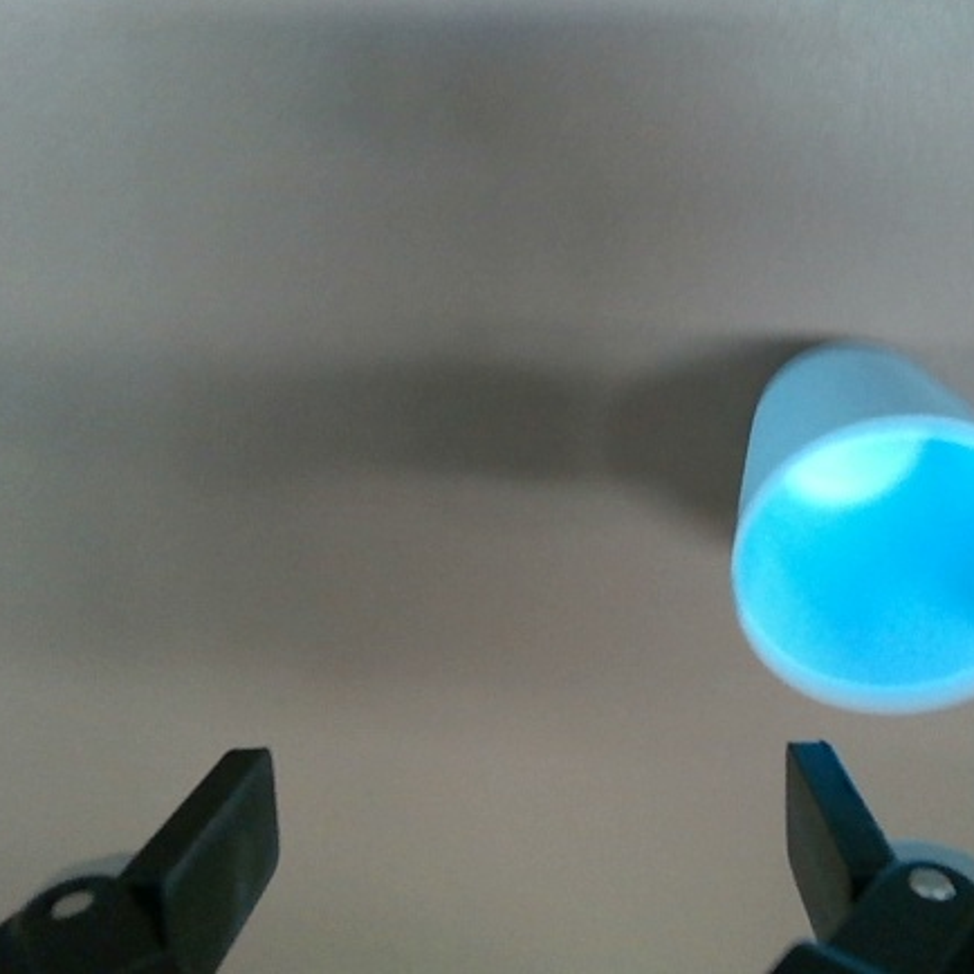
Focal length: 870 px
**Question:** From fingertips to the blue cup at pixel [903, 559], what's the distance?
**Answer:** 5.7 inches

